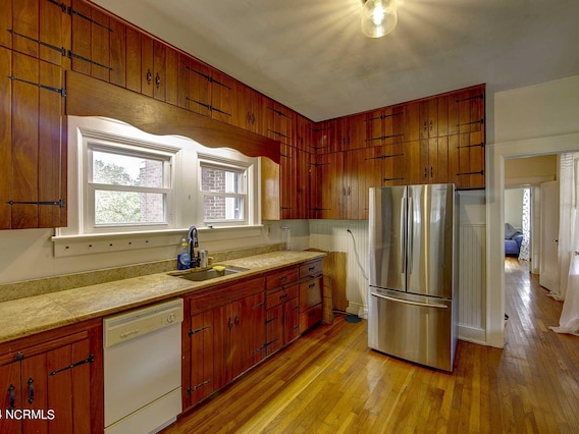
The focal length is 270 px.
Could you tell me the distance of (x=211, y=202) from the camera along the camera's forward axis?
300 centimetres

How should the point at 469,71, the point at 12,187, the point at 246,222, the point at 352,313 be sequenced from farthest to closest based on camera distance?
the point at 352,313 > the point at 246,222 > the point at 469,71 > the point at 12,187

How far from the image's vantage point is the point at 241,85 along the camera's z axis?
2.77 meters

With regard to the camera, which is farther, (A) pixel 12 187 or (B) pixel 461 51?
(B) pixel 461 51

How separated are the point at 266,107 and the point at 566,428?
3716mm

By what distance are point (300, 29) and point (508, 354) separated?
3672 millimetres

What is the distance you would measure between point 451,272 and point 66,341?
9.46ft

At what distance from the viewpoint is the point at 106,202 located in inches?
84.5

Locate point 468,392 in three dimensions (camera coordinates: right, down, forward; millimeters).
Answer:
(1491, 1465, 2213)

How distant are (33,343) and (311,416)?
177 cm

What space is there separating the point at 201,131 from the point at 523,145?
326cm

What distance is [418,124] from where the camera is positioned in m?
3.18

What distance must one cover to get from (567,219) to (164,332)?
5.66m

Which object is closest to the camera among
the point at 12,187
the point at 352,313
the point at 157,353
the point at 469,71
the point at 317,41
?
the point at 12,187

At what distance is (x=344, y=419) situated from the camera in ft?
6.35

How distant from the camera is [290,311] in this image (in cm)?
291

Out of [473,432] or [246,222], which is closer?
[473,432]

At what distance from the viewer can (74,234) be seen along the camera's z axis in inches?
75.2

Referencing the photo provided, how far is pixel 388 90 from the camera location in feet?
9.63

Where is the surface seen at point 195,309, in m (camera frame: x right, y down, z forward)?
(-0.69, 0.68, 1.96)

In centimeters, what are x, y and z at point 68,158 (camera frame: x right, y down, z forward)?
(-154, -41, 188)

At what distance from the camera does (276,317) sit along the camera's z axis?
2.72 m

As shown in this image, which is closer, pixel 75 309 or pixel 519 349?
pixel 75 309
